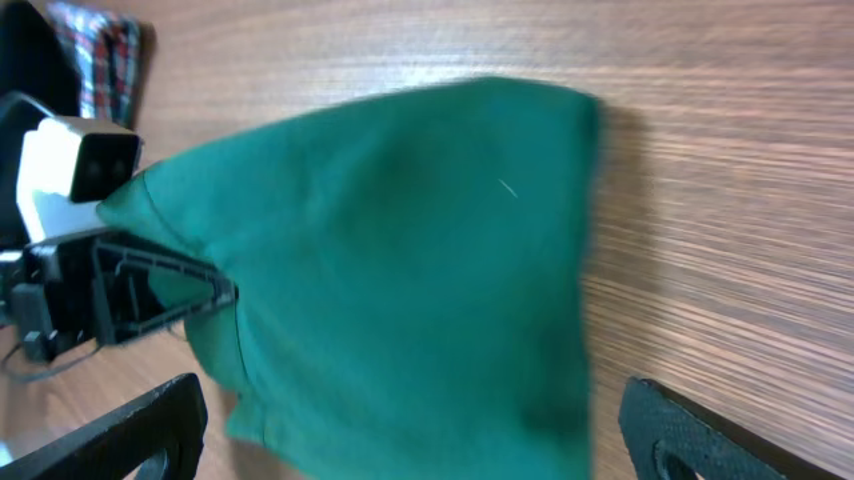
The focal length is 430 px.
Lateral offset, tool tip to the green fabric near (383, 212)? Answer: left 0.8 in
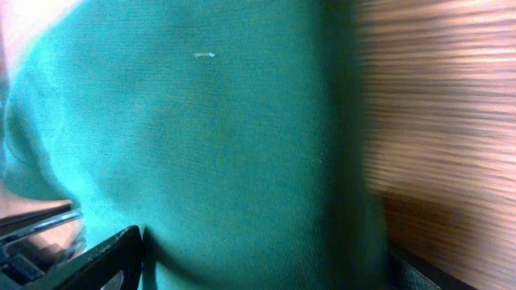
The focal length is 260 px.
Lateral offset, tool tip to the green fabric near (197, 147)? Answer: left 0.9 in
